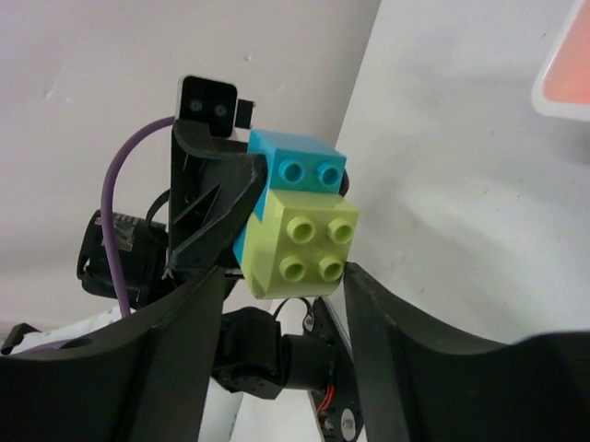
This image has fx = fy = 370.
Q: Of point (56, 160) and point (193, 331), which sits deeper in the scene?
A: point (56, 160)
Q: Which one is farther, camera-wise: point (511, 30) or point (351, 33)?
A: point (351, 33)
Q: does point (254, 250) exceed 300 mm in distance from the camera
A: no
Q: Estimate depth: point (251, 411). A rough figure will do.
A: 772 mm
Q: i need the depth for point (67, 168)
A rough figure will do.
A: 585 mm
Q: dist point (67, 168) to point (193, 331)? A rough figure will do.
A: 601 mm
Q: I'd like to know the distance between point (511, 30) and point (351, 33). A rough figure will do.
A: 376 mm
